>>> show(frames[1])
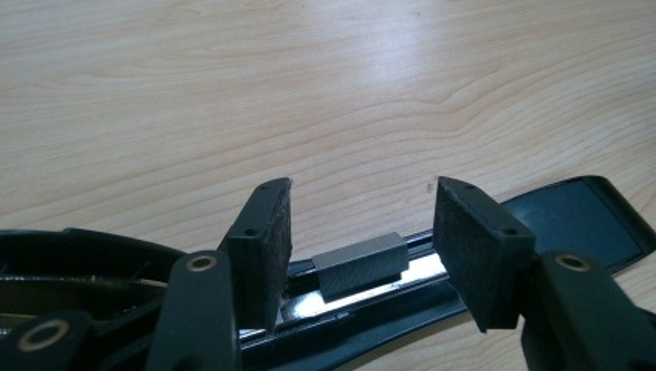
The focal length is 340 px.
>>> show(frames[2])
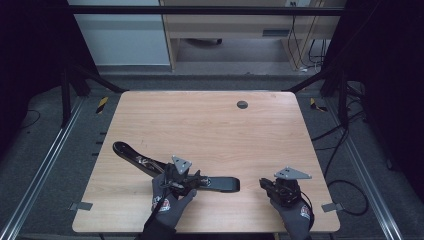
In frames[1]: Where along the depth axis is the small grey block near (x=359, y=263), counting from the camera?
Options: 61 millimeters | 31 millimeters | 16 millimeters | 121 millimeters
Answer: 121 millimeters
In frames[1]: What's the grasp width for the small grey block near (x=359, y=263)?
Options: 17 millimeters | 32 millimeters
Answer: 17 millimeters
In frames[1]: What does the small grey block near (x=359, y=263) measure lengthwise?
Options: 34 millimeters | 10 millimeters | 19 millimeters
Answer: 34 millimeters
